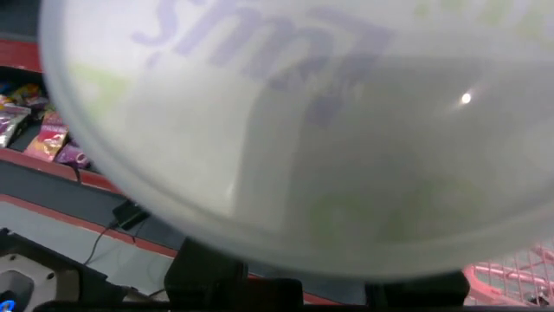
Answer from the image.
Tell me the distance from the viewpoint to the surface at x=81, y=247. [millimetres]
Approximately 1157 millimetres

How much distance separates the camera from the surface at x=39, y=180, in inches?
Approximately 48.9 inches

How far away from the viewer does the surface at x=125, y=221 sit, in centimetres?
Approximately 109.4 centimetres

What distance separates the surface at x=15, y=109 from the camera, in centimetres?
Approximately 95.7 centimetres

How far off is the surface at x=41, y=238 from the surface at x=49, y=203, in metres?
Approximately 0.150 metres

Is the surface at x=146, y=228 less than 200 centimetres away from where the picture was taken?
Yes

